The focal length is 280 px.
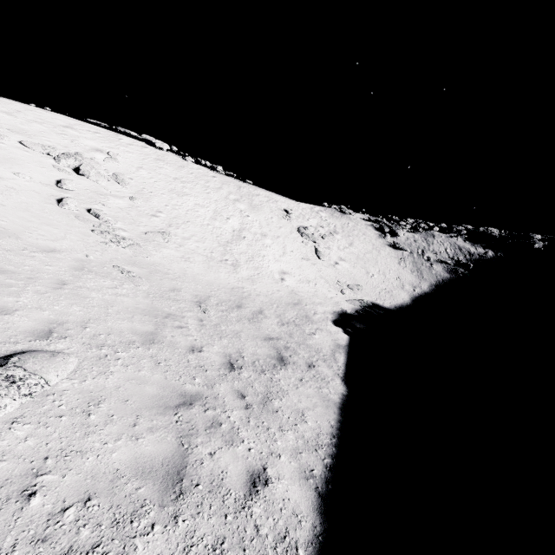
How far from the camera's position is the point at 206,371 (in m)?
6.81

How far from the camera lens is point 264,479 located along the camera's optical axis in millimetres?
4094

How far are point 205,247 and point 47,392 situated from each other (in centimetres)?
1439

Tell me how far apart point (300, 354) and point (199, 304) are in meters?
4.44

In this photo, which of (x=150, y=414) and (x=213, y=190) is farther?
(x=213, y=190)

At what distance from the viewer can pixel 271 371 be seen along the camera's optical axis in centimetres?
822

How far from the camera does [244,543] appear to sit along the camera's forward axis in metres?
3.08

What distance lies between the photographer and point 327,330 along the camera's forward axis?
14422 millimetres

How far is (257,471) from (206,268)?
12205 mm

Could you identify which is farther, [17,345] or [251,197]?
[251,197]

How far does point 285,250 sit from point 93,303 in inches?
730

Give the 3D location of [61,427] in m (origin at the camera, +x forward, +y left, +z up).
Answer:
(3.66, 2.85, -1.98)

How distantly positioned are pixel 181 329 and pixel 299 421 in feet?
14.6

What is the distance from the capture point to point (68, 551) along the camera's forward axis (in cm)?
246

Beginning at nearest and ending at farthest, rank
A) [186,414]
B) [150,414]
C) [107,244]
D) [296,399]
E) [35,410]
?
[35,410]
[150,414]
[186,414]
[296,399]
[107,244]

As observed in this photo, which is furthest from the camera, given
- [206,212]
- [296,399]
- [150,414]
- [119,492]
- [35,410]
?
[206,212]

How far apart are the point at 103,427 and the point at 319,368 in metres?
7.06

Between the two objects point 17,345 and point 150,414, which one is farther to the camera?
point 17,345

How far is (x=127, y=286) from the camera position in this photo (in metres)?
9.70

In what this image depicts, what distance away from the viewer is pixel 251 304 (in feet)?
44.5

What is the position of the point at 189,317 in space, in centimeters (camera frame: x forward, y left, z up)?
(969, 307, -141)

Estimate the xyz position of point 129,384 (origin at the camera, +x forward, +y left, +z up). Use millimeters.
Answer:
(5117, 2727, -1975)

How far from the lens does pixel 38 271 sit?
7.91 meters
